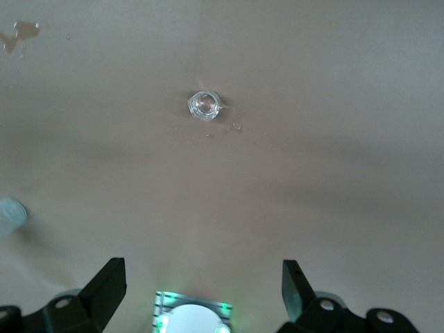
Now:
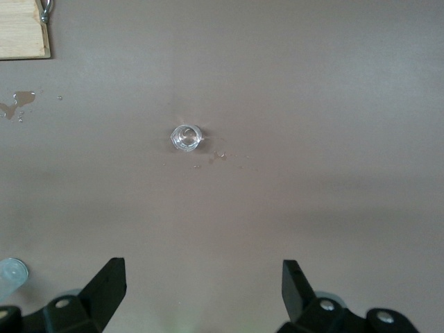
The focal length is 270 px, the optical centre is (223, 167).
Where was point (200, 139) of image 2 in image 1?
[219, 108]
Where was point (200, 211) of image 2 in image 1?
[206, 181]
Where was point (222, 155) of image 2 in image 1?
[238, 127]
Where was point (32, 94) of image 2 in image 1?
[36, 27]
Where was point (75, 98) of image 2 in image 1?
[86, 41]
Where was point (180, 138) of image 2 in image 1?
[197, 104]
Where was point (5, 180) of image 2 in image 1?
[4, 119]
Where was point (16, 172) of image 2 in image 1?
[17, 113]
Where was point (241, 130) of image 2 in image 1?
[263, 105]
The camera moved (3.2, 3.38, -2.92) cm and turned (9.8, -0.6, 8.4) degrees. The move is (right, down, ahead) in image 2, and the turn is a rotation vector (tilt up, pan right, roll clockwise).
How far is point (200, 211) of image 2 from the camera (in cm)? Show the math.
In image 1: (206, 181)
Lens distortion: small
Without the rotation = (206, 181) rotated by (-9.8, 0.6, -8.4) degrees = (214, 230)
Disparity in y = 230 - 211 = 19 px
Pixels from centre = 230 - 167 = 63 px
Depth = (focal length × move down - pixels from centre × move ahead) / disparity = (270 × 3.38 - 63 × (-2.92)) / 19 = (912.6 - (-183.96)) / 19 = 1096.56 / 19 = 57.7 cm
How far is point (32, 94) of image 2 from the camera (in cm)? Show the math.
In image 1: (36, 27)
Lens distortion: small
Without the rotation = (36, 27) rotated by (-9.8, 0.6, -8.4) degrees = (37, 108)
Disparity in y = 108 - 94 = 14 px
Pixels from centre = 108 - 167 = -59 px
Depth = (focal length × move down - pixels from centre × move ahead) / disparity = (270 × 3.38 - (-59) × (-2.92)) / 14 = (912.6 - 172.28) / 14 = 740.32 / 14 = 52.9 cm
